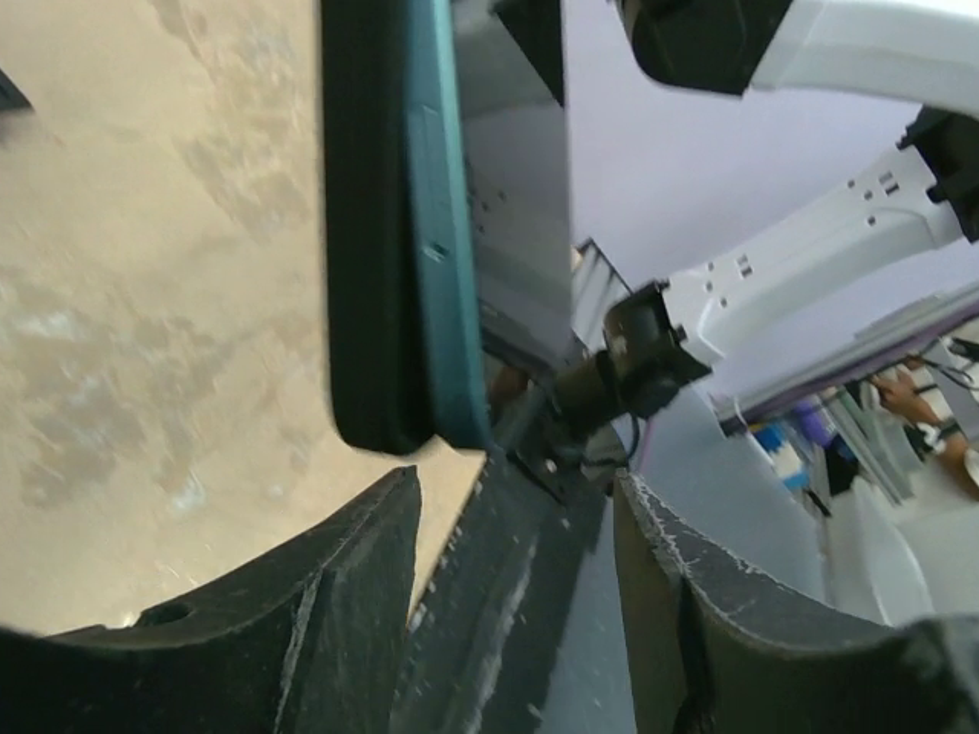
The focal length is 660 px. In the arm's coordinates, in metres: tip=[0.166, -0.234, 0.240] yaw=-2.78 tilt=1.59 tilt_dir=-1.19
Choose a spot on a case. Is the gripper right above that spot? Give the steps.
Case: at (374, 230)
Spot straight below the gripper: (132, 701)
Offset right in the picture ≈ -0.063 m, ignoring height (the point only appears right of the landing spot because of the viewpoint)
Offset up in the picture ≈ -0.007 m, ignoring height (the point only appears above the landing spot because of the viewpoint)
Picture right, in the arm's axes = (cos(yaw), sin(yaw)) = (cos(-2.78), sin(-2.78)) = (-0.935, -0.354)
Picture up, in the arm's axes = (-sin(yaw), cos(yaw)) = (0.354, -0.935)
Move = offset right * picture right + offset up * picture up = -0.063 * (-0.935, -0.354) + (-0.007) * (0.354, -0.935) = (0.056, 0.029) m
New position = tip + move = (0.166, -0.234) + (0.056, 0.029) = (0.222, -0.205) m
Distance to move = sqrt(0.056^2 + 0.029^2) = 0.063 m
Lined up (within 0.02 m)? 0.063 >= 0.02, so no
